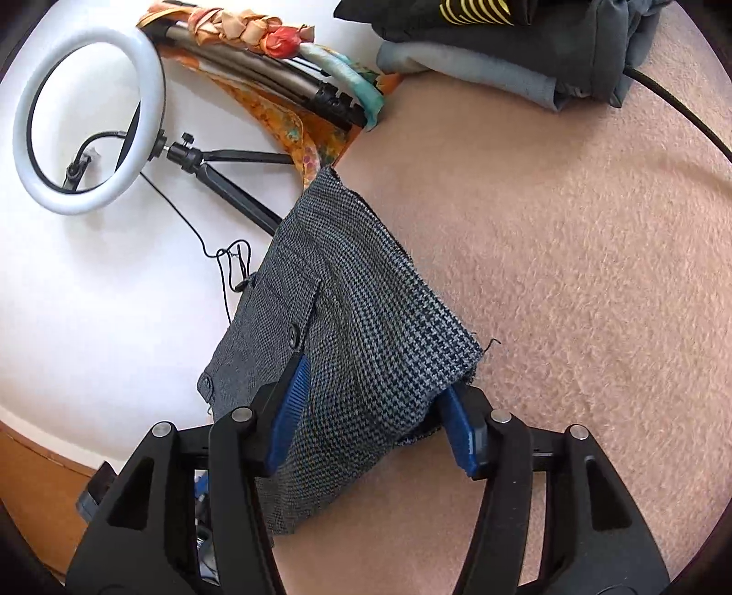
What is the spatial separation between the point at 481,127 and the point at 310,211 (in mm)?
134

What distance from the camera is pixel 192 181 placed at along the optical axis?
0.308 meters

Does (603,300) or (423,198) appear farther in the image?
(423,198)

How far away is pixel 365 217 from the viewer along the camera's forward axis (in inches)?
6.08

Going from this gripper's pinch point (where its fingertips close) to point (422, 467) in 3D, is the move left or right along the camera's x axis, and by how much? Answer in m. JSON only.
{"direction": "right", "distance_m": 0.028}

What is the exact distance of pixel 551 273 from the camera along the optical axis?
0.100 meters

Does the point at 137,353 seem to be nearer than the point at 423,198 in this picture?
No

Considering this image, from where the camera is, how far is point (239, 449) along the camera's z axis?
61 mm

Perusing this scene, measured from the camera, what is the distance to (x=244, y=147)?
11.97 inches

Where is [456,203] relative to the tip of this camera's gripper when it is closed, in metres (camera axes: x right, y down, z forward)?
(0.053, -0.089, 0.027)

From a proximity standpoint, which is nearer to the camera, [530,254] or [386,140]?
[530,254]

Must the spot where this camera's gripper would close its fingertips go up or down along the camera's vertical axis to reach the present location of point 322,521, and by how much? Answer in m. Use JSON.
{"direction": "down", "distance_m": 0.139}

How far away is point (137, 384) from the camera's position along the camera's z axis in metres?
0.542

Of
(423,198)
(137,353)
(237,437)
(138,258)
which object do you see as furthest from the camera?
(137,353)

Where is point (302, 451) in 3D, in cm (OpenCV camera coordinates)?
(-3.3, 8.3, 12.8)

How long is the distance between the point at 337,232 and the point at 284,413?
11.8cm

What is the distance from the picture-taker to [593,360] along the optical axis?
7.6 centimetres

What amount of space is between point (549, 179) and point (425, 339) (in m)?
0.099

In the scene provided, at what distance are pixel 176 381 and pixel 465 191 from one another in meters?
0.743

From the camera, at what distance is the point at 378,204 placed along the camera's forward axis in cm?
22.5

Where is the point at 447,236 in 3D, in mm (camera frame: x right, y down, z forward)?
(47, -31, 156)

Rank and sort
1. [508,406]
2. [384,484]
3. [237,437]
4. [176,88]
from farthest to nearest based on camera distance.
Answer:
1. [176,88]
2. [384,484]
3. [508,406]
4. [237,437]

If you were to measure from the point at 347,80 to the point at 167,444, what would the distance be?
0.931 feet

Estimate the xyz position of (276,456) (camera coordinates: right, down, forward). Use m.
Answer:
(-0.025, 0.047, 0.068)

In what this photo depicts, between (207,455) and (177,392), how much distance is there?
0.751 metres

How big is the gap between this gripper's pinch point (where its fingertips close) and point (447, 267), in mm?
69

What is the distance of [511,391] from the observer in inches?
3.98
